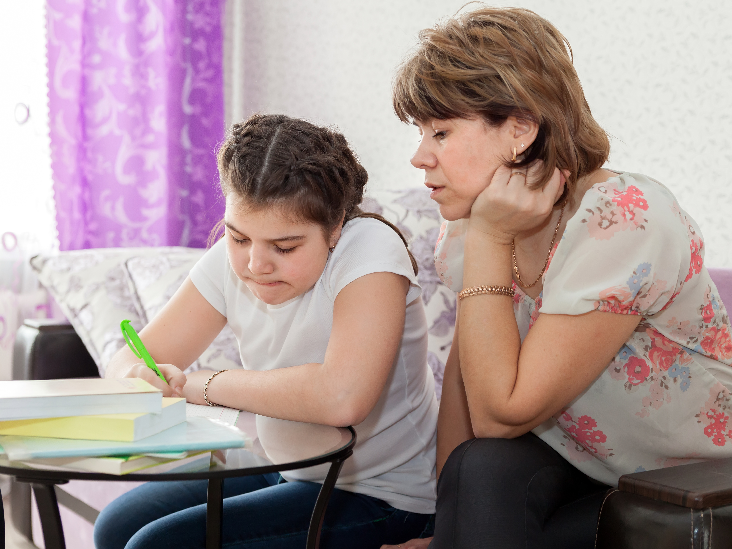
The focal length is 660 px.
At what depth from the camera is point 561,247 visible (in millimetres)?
906

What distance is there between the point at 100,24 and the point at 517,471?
227 centimetres

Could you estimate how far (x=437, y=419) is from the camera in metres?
1.17

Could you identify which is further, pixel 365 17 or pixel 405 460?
pixel 365 17

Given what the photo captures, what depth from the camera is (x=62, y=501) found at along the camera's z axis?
6.30 ft

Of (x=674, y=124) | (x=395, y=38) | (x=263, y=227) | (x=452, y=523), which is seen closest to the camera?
(x=452, y=523)

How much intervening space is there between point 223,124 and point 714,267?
207 cm

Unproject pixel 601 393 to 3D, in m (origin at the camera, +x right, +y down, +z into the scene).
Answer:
(0.34, 0.17, 0.94)

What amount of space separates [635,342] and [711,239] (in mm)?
787

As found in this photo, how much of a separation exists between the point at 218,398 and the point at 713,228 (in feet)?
3.99

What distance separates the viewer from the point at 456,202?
1.01 metres

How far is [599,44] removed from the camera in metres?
1.71

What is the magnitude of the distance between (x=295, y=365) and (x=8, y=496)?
5.16 feet

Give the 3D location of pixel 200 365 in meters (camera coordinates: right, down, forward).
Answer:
(-0.42, 0.23, 1.69)

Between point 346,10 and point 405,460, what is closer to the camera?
point 405,460

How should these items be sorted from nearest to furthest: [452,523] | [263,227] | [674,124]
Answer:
1. [452,523]
2. [263,227]
3. [674,124]

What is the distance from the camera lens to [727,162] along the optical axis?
1.50 metres

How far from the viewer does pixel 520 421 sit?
886mm

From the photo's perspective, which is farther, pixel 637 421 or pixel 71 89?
pixel 71 89

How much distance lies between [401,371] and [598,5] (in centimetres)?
118

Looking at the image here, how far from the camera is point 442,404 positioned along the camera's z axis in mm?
1145

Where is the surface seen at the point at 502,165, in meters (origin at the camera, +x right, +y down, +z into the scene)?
(0.20, -0.16, 0.97)

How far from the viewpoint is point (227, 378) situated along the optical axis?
1025mm
